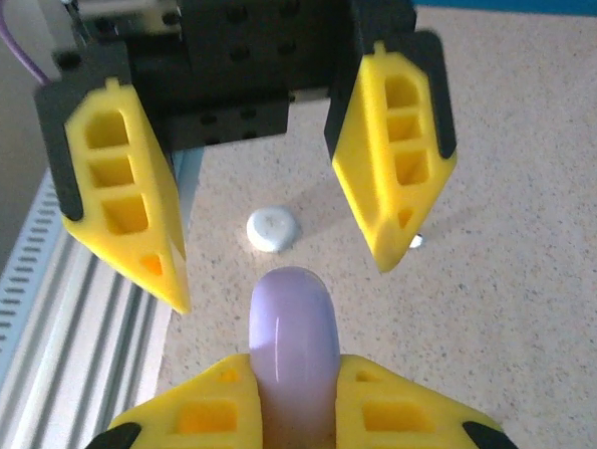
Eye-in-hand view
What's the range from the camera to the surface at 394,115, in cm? 11.6 cm
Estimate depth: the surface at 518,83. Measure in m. 0.536 m
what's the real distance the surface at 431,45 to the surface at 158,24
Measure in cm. 8.4 cm
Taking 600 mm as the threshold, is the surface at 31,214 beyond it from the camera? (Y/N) N
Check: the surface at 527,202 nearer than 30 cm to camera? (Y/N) N
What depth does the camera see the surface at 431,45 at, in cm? 11.9 cm
